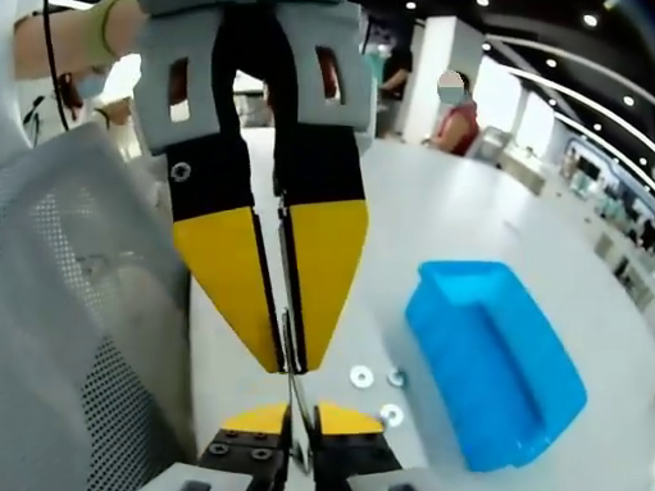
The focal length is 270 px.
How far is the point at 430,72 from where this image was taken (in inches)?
132.75

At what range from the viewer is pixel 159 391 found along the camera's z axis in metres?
0.137

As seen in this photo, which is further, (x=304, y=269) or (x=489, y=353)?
(x=489, y=353)

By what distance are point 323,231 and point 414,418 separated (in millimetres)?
159

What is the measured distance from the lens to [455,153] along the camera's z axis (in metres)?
1.597

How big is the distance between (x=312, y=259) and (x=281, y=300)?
0.160 m

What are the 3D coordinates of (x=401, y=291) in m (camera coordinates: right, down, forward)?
(0.073, 0.044, 0.256)

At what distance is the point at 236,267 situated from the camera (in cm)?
6.4

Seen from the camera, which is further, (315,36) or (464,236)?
(464,236)

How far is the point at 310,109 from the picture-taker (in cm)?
7.0

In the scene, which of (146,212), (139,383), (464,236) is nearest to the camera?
(139,383)

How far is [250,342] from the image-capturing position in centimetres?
6.5

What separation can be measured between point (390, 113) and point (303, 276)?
254.8cm

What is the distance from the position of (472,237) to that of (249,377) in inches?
14.91

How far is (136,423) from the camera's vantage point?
0.108 metres

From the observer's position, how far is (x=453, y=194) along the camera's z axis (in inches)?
21.02

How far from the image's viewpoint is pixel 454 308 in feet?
0.559

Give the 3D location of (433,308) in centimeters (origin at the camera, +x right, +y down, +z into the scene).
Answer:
(8.1, 4.6, 19.1)

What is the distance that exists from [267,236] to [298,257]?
22.6 centimetres

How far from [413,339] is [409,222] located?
0.672ft

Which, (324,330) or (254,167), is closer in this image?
(324,330)

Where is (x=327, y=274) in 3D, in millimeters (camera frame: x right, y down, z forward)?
(0, 8, 70)

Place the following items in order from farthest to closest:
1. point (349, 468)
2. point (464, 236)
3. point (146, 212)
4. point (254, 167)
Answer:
point (254, 167)
point (464, 236)
point (146, 212)
point (349, 468)
